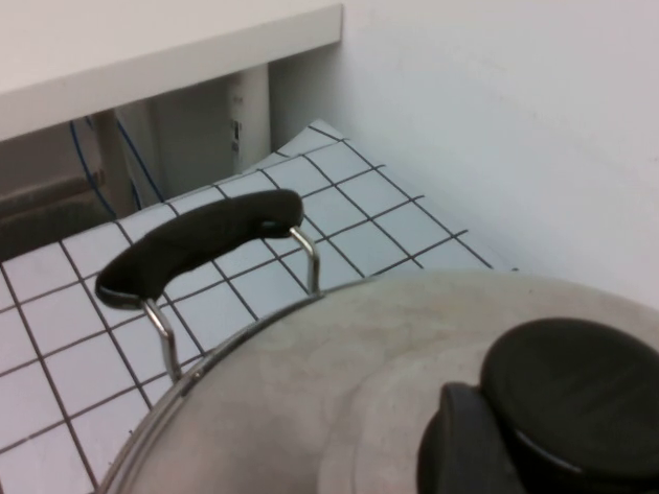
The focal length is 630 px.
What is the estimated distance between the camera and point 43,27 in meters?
0.471

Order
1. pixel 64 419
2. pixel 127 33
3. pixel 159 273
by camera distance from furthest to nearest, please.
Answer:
pixel 127 33
pixel 64 419
pixel 159 273

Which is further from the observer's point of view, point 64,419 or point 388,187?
point 388,187

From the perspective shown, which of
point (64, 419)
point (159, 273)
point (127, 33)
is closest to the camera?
point (159, 273)

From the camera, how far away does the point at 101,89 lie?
0.461 metres

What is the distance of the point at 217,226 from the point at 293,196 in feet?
0.095

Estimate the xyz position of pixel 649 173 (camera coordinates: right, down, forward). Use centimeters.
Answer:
(18.9, -4.3, 37.9)

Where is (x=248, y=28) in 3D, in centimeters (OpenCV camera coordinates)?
(-6.5, -17.6, 51.0)

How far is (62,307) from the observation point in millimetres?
402

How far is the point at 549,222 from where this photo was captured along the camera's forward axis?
0.447 metres

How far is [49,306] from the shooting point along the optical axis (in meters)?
0.402

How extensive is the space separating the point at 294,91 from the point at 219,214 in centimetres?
46.8

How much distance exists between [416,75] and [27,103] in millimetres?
286

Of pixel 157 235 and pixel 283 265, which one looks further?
pixel 283 265

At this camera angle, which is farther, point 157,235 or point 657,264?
point 657,264

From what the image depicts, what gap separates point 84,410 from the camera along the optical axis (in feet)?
1.158

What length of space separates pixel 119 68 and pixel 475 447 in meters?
0.441

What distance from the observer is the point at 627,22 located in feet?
1.164

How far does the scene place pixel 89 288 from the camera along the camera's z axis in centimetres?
41.3

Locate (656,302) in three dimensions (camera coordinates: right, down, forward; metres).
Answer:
(0.206, 0.035, 0.402)

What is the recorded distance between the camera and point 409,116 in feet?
1.717

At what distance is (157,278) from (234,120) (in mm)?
451

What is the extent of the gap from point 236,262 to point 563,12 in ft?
0.843
